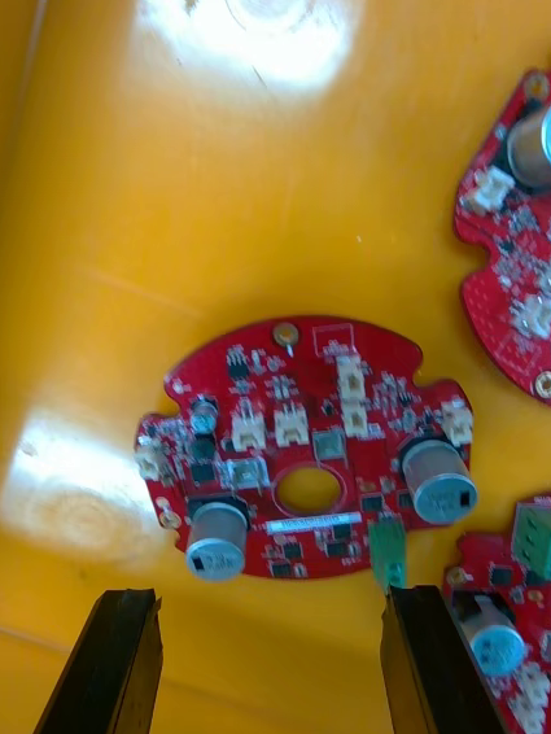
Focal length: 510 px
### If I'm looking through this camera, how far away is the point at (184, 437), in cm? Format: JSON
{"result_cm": 13.6}

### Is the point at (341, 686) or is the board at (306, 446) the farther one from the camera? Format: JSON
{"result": "point at (341, 686)"}

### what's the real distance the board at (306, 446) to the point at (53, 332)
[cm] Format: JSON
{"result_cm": 7.7}

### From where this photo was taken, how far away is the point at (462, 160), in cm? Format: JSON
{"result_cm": 12.4}

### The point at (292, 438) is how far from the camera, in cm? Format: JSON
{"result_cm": 13.0}

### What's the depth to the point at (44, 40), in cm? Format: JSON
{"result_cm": 11.8}

